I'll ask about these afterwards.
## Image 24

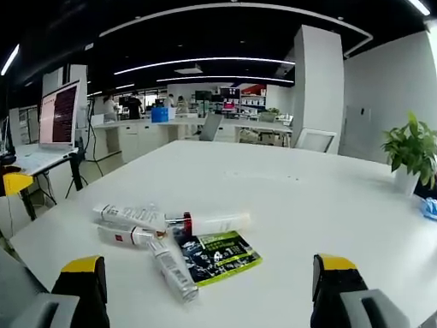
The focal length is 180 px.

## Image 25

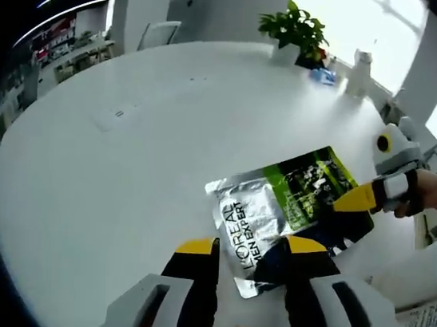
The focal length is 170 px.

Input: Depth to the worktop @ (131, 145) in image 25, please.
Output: 21cm
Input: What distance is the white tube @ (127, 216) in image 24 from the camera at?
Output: 33cm
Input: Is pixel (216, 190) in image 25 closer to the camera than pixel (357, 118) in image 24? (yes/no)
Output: yes
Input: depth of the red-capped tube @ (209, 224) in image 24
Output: 31cm
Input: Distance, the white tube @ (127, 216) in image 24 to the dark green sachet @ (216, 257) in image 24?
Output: 20cm
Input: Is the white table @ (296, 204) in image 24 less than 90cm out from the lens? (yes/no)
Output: yes
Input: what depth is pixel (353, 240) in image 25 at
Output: 12cm
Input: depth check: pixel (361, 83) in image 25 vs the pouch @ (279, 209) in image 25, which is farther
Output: pixel (361, 83) in image 25
